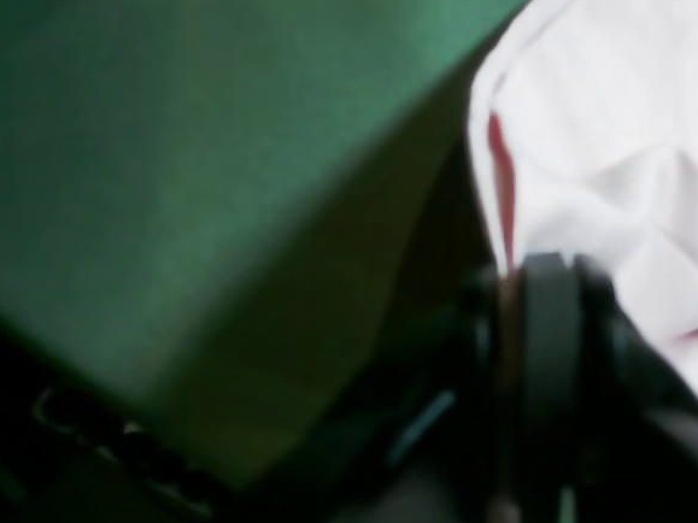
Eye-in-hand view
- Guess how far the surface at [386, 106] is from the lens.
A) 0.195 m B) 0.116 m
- A) 0.195 m
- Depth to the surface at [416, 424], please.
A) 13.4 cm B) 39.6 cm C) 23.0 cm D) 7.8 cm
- D) 7.8 cm
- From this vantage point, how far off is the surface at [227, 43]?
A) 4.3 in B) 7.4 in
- B) 7.4 in
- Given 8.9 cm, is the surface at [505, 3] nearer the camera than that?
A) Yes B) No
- B) No
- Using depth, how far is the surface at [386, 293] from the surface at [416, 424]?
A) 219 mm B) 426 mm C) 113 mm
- C) 113 mm
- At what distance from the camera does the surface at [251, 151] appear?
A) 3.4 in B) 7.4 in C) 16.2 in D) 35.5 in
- B) 7.4 in
